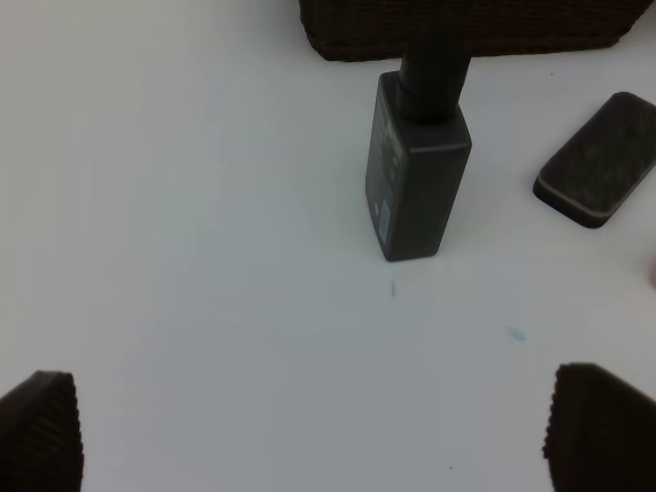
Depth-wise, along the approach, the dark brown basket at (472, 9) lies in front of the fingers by 390mm.
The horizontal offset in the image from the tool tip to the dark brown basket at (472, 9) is 119mm to the right.
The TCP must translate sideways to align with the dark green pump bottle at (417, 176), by 59mm to the right.
